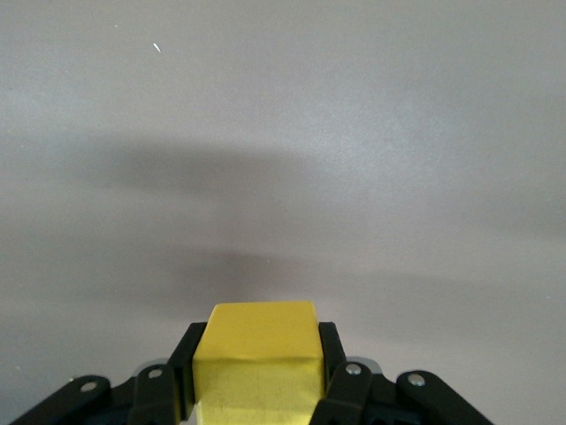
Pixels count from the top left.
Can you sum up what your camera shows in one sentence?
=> A yellow block sits between two black gripper fingers, with a plain grey surface filling the rest of the view.
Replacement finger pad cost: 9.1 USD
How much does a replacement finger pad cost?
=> A replacement finger pad costs 9.1 USD.
please estimate depth for the spot at (91, 260)
I need it in m. Round it.
=> ~0.27 m
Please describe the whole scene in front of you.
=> The view is mostly a smooth, plain grey surface with soft, blurry shadows across it and a tiny white mark near the top left. At the bottom, black gripper fingers with visible screws come in from both sides, with a yellow block between them.
